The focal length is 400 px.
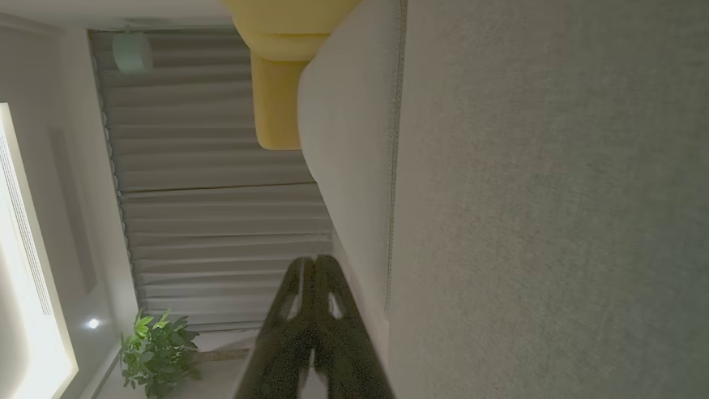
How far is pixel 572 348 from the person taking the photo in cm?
16.1

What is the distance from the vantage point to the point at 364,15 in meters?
0.67

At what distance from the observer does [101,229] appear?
3380mm

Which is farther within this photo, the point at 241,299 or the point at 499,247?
the point at 241,299

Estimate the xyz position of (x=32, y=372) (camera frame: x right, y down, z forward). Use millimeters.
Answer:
(-2247, 1203, 2437)

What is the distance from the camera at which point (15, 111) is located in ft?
8.36

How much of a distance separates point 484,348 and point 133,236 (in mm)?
4017

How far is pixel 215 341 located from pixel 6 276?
6.446 ft

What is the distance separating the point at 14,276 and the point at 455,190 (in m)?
3.18

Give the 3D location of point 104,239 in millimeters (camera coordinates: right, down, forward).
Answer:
(-2279, 357, 3406)

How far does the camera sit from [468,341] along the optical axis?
238 millimetres

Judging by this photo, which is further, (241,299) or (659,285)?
(241,299)

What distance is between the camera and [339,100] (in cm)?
82.6

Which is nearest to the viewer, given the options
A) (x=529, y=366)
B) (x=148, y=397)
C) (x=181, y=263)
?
(x=529, y=366)

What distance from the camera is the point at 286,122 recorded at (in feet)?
9.23

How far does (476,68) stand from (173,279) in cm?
407.9

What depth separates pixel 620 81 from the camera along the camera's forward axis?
14.5 cm

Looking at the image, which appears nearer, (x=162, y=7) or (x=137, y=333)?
(x=162, y=7)

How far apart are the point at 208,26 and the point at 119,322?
2866 millimetres

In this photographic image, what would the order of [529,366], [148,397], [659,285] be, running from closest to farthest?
[659,285]
[529,366]
[148,397]

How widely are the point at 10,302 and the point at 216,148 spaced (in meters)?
1.99

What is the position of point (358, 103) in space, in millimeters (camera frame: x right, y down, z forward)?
(5, -153, 662)

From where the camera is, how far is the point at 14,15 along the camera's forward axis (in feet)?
8.03
